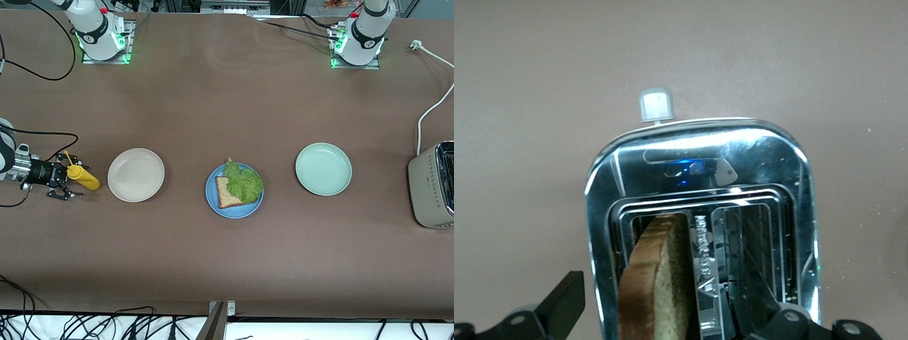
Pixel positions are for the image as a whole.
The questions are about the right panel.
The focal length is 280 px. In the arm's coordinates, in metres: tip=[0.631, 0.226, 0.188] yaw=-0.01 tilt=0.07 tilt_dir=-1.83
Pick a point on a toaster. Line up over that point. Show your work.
Toaster: at (695, 142)
Going straight down, the gripper lands at: (666, 276)
Offset right in the image ≈ 0.019 m
Offset up in the image ≈ 0.079 m
Image right, in the arm's axes = (cos(yaw), sin(yaw)) = (cos(-0.01), sin(-0.01)) = (1.000, -0.010)
Image up, in the arm's axes = (-sin(yaw), cos(yaw)) = (0.010, 1.000)
Move = offset right · image right + offset up · image up = 0.019 · (1.000, -0.010) + 0.079 · (0.010, 1.000) = (0.020, 0.079) m
New position = tip + move = (0.631, 0.226) + (0.020, 0.079) = (0.651, 0.305) m
Distance to move = √(0.020² + 0.079²) = 0.081 m
Lined up already (within 0.02 m)? 0.081 ≥ 0.02, so no
